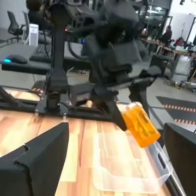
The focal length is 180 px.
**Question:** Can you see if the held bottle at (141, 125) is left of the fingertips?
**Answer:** no

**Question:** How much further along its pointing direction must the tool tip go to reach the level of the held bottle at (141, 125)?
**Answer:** Still 0.159 metres.

